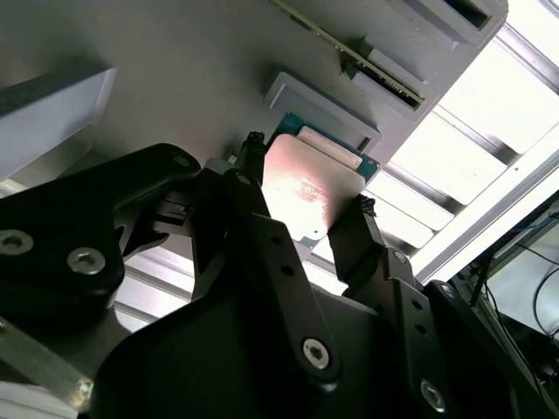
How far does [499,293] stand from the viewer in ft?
4.058

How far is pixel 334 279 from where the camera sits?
0.806ft

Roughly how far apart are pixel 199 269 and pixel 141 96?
111 mm

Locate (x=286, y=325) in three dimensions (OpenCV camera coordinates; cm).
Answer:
(0.2, 2.2, 6.4)

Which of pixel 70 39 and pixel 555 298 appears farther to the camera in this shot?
pixel 555 298

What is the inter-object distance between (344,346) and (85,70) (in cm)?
15.7

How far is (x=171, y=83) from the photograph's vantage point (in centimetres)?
16.7

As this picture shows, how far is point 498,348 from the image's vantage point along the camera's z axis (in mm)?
91

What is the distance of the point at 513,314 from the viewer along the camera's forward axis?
1.301 meters

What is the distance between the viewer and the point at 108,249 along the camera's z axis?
69 millimetres

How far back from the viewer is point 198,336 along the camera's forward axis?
0.209 feet

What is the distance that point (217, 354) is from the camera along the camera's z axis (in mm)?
63

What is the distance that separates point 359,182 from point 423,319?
0.067 m

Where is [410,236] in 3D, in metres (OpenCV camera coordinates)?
(0.086, 0.019, 0.223)

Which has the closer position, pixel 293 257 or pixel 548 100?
pixel 293 257

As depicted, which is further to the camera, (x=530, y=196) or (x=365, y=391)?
(x=530, y=196)

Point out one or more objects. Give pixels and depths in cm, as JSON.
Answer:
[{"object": "cpu", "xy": [301, 187], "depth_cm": 14.3}]

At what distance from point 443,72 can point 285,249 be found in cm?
13.0
